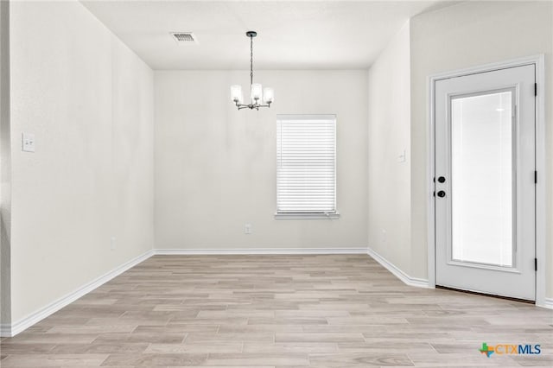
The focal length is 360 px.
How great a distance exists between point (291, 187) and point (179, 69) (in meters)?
2.47

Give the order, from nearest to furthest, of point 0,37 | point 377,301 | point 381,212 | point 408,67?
point 0,37 → point 377,301 → point 408,67 → point 381,212

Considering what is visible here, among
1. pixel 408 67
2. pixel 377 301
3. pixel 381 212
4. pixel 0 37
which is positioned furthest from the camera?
pixel 381 212

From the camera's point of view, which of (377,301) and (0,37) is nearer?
(0,37)

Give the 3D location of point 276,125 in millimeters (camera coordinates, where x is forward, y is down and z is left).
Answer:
(5441, -894, -7)

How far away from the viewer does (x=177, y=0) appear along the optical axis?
11.2ft

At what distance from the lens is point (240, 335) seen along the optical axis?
2.48 m

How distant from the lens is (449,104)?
3.54 meters

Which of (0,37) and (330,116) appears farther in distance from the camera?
(330,116)

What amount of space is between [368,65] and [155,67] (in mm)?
3161

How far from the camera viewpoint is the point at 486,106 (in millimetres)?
3340

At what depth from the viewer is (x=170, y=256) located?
17.3 feet

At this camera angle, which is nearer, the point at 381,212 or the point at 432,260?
the point at 432,260

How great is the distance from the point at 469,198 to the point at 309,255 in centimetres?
253

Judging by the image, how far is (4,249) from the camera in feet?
8.13

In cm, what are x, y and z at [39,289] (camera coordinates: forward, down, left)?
(278, 83, 186)

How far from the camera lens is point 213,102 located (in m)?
5.44

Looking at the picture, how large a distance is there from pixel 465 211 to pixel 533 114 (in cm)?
103

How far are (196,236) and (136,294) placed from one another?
2.01m

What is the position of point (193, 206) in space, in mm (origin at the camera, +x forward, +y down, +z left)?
(5449, 338, 1280)

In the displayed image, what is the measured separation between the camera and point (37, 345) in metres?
2.35

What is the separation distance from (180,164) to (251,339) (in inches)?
141

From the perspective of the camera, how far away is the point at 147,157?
5.15m
